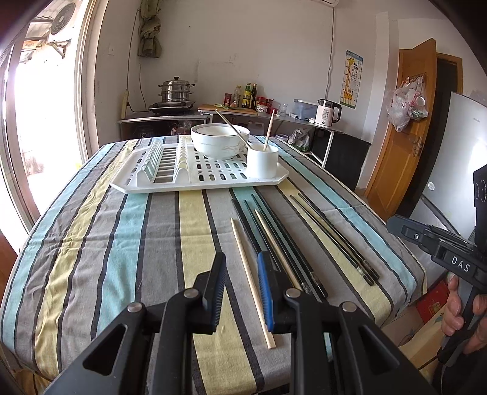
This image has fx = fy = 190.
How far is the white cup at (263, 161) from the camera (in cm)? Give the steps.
Actual span ≈ 6.3 cm
Endpoints: (247, 159), (277, 163)
Apparent span = √((277 − 247)² + (163 − 159)²) = 30 px
Distance from the camera = focal length × actual span ÷ apparent span = 190 × 6.3 ÷ 30 = 39.9 cm
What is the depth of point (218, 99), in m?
1.49
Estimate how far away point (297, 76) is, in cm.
138.5
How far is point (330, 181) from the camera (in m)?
0.46
